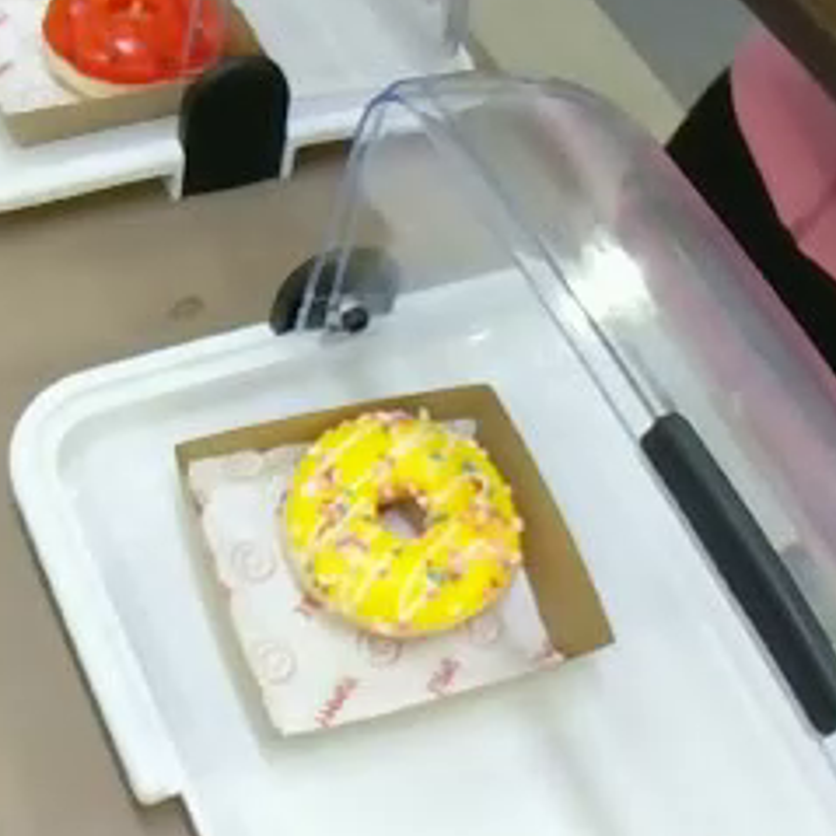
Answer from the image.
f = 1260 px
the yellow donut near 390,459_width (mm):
93
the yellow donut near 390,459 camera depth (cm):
50.0
